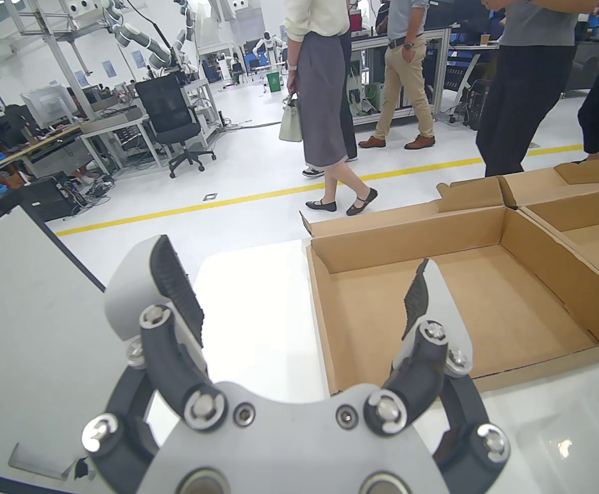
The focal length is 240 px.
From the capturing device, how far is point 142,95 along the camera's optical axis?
258.9 centimetres

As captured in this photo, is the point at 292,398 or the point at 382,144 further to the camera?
the point at 382,144

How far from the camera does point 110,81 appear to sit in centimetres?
389.6

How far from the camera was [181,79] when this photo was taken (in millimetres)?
3078

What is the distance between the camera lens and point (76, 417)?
406mm

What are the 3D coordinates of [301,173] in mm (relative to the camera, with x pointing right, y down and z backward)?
(15, -720, -2365)

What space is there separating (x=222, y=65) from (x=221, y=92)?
63.3cm

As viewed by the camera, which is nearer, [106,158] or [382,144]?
[382,144]

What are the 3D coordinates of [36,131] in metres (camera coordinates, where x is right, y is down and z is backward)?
(-3.240, -1.425, -2.641)

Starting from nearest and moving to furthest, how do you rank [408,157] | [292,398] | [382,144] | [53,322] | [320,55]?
[292,398], [53,322], [320,55], [408,157], [382,144]

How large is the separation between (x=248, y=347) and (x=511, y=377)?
302mm

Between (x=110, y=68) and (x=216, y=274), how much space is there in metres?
5.473

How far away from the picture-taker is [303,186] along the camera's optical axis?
2176 mm

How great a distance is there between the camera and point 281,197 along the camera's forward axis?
82.23 inches

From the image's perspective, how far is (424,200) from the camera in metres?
1.745

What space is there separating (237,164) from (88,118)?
2.381m

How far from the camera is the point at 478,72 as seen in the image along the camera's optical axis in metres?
2.488

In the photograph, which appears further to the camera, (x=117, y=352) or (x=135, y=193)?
(x=135, y=193)

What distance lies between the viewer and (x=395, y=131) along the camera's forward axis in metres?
2.788

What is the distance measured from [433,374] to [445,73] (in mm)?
3540

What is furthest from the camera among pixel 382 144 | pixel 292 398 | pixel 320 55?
pixel 382 144

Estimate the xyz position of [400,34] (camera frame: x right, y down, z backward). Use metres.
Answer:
(0.766, -1.621, -1.756)

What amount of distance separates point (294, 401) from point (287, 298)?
151mm
